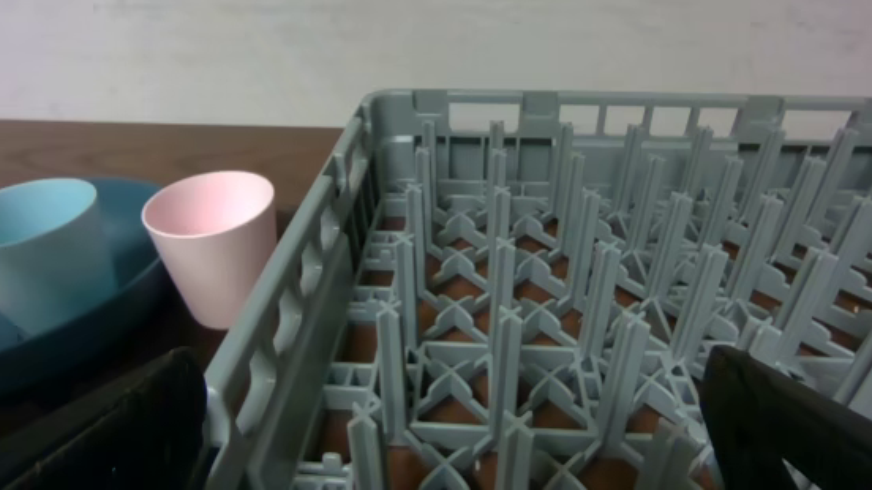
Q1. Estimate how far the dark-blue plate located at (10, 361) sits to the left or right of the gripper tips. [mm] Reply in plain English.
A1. Laterally, the dark-blue plate lies away from the gripper tips by 224 millimeters to the left.

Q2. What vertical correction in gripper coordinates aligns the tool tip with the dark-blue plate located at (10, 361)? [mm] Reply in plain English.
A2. The TCP, moving up or down in gripper coordinates to center on the dark-blue plate located at (10, 361), needs to go 112 millimeters down.

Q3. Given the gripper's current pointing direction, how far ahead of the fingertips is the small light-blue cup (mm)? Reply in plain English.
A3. Depth-wise, along the approach, the small light-blue cup lies in front of the fingers by 161 millimeters.

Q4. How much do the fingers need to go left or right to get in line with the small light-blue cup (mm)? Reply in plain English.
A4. The left-right offset of the small light-blue cup with respect to the end effector is 221 millimeters to the left.

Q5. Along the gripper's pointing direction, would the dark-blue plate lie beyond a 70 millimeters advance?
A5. yes

